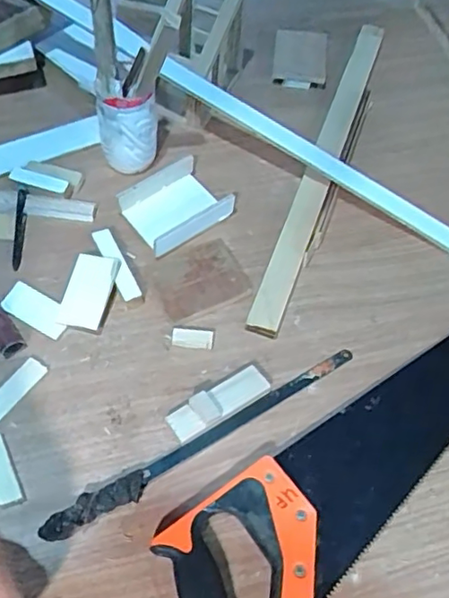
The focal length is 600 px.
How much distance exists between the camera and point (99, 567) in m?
0.457

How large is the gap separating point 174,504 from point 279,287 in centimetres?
23.4

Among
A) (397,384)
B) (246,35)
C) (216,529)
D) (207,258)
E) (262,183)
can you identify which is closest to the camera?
(216,529)

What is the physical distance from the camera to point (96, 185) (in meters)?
0.689

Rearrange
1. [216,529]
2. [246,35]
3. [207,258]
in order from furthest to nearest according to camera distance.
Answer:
[246,35]
[207,258]
[216,529]

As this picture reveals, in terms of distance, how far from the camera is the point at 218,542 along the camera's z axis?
0.474m

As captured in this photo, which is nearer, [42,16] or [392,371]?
[392,371]

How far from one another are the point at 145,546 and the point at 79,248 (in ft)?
0.997

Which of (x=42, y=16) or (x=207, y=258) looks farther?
(x=42, y=16)

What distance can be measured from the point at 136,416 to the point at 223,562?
144mm

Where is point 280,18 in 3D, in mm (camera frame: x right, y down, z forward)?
(78, -391, 876)

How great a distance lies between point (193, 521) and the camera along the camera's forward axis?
461mm

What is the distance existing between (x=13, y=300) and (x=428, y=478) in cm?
41.7

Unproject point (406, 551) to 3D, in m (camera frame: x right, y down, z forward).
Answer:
(0.149, 0.206, 0.485)

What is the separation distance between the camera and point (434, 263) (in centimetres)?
65.0

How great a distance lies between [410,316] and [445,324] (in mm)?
35

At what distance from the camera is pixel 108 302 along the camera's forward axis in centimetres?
58.4

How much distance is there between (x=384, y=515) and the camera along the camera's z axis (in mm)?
485

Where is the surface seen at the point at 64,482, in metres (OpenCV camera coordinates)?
(-0.135, 0.155, 0.493)

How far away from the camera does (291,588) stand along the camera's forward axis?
44.2 centimetres

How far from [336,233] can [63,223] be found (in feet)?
0.958

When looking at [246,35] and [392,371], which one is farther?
[246,35]

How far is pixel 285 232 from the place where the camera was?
64.6 cm
